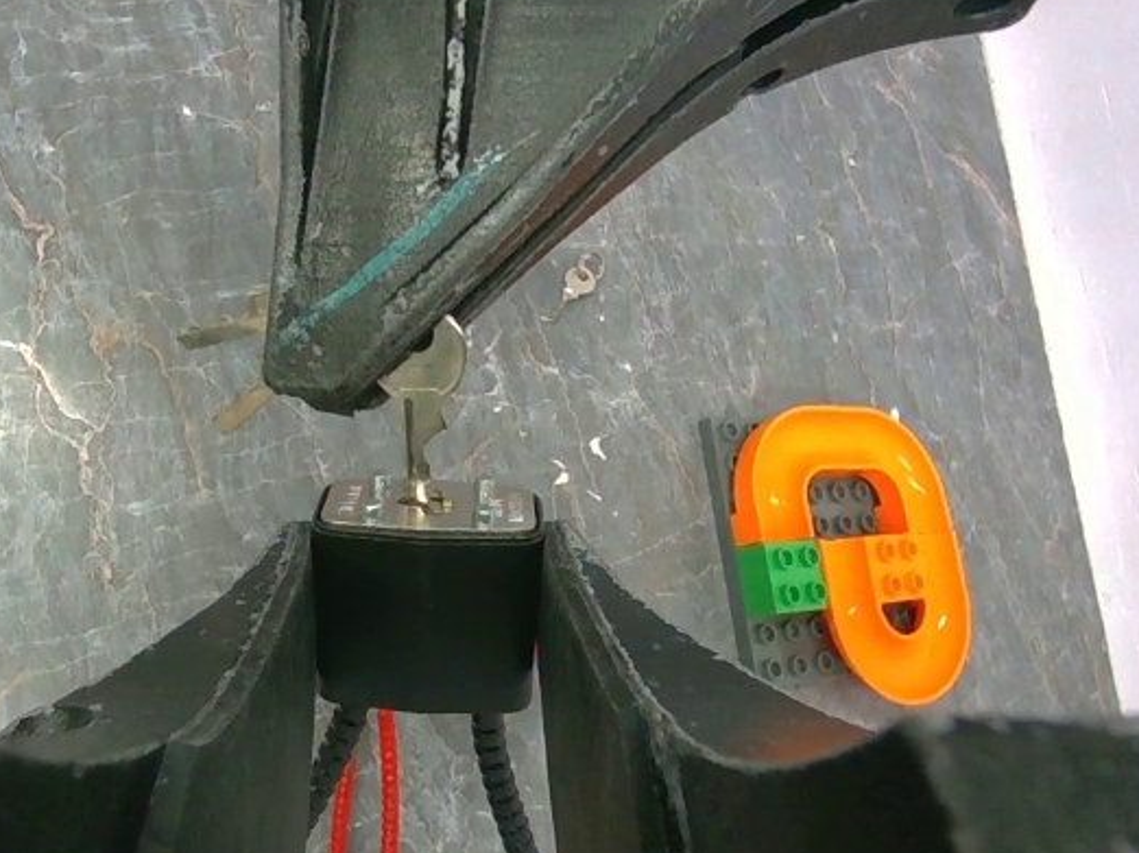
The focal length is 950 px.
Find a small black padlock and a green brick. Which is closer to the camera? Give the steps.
Small black padlock: pixel (424, 570), depth ≈ 13.3 cm
Green brick: pixel (784, 583), depth ≈ 41.7 cm
Compare the depths: 13.3 < 41.7
Closer: small black padlock
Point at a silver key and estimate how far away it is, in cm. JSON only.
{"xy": [424, 376], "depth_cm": 13.6}
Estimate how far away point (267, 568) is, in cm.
12.0
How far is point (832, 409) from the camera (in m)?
0.46
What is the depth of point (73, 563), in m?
0.33
